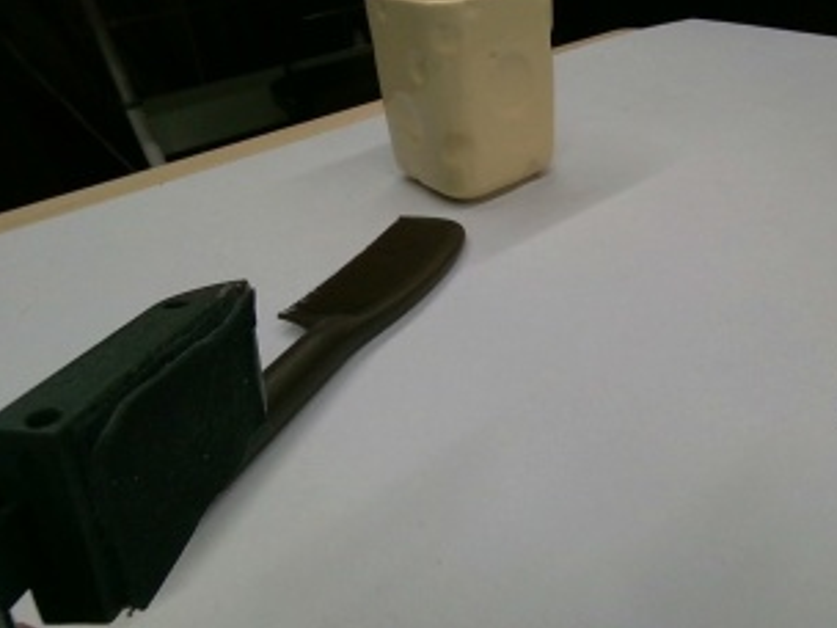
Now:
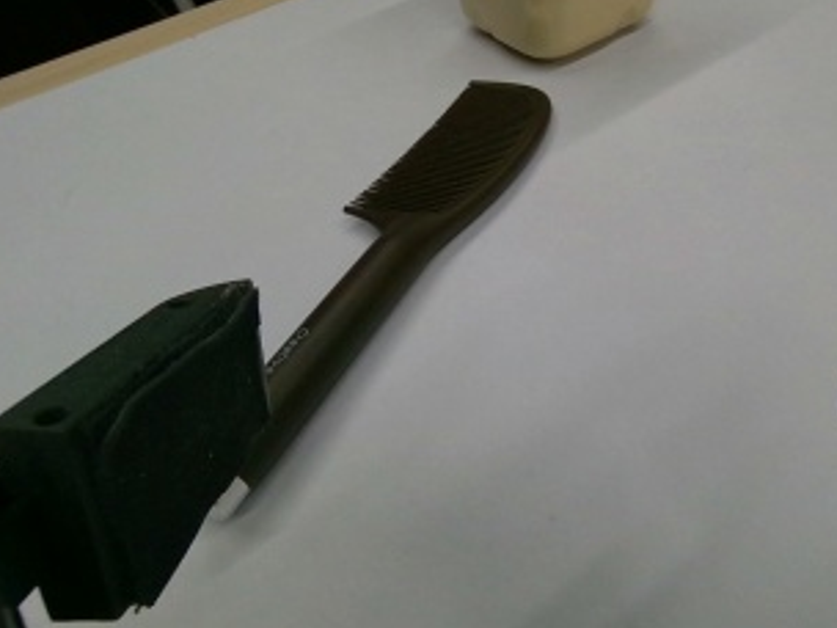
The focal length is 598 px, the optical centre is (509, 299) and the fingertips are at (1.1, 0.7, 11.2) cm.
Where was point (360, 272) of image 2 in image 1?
[285, 361]
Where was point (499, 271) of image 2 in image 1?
[410, 362]
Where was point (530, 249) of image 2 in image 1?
[438, 344]
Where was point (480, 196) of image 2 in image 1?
[398, 302]
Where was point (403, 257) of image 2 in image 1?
[324, 350]
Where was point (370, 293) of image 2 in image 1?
[292, 379]
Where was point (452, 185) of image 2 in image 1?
[374, 294]
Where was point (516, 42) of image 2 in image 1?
[439, 186]
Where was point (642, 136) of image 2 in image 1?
[541, 255]
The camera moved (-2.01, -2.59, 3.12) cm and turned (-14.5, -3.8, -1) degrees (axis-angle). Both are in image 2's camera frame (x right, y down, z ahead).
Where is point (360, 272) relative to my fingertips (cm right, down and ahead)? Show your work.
Same point in image 1: (285, 361)
Lens distortion: small
Without the rotation = (285, 361) rotated by (14.5, 3.8, 1) degrees = (328, 205)
Parallax in y = 205 - 272 = -67 px
Pixels from centre = 205 - 299 = -94 px
Depth = (focal length * move down - pixels from centre * move ahead) / parallax = (598 * (-2.59) - (-94) * 3.12) / (-67) = (-1548.82 - (-293.28)) / (-67) = -1255.54 / (-67) = 18.7 cm
Right of the camera = (x - centre x) * depth / focal length = (360 - 509) * 18.7 / 598 = -4.7 cm
Down from the camera = (y - centre y) * depth / focal length = (272 - 299) * 18.7 / 598 = -0.8 cm
Offset = (right, down, depth) - fingertips = (-4.7, -0.8, 18.7) - (1.1, 0.7, 11.2) = (-5.8, -1.5, 7.5) cm
Between the fingers? no
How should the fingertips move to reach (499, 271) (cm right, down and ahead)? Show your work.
Same point in image 1: (410, 362)
Lens distortion: small
Without the rotation = (410, 362) rotated by (14.5, 3.8, 1) degrees = (450, 208)
Parallax in y = 208 - 271 = -63 px
Pixels from centre = 208 - 299 = -91 px
Depth = (focal length * move down - pixels from centre * move ahead) / parallax = (598 * (-2.59) - (-91) * 3.12) / (-63) = (-1548.82 - (-283.92)) / (-63) = -1264.9 / (-63) = 20.1 cm
Right of the camera = (x - centre x) * depth / focal length = (499 - 509) * 20.1 / 598 = -0.3 cm
Down from the camera = (y - centre y) * depth / focal length = (271 - 299) * 20.1 / 598 = -0.9 cm
Offset = (right, down, depth) - fingertips = (-0.3, -0.9, 20.1) - (1.1, 0.7, 11.2) = (-1.4, -1.6, 8.9) cm
Between the fingers? no
